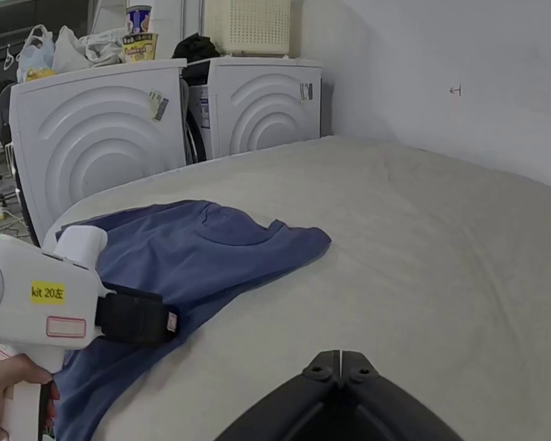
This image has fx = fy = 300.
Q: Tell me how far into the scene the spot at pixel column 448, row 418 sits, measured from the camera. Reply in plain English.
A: The spot at pixel column 448, row 418 has a depth from the camera of 18.0 cm.
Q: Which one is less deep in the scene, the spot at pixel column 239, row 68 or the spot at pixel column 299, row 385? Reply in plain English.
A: From the camera's viewpoint, the closer of the spot at pixel column 239, row 68 and the spot at pixel column 299, row 385 is the spot at pixel column 299, row 385.
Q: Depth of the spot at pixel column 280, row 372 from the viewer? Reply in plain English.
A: The camera sees the spot at pixel column 280, row 372 at a depth of 25.1 cm.
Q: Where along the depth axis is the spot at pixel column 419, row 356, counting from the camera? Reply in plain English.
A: In this image, the depth of the spot at pixel column 419, row 356 is roughly 24.3 cm.
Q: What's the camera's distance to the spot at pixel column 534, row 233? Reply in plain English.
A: Along the camera's viewing axis, the spot at pixel column 534, row 233 is 41.0 cm out.
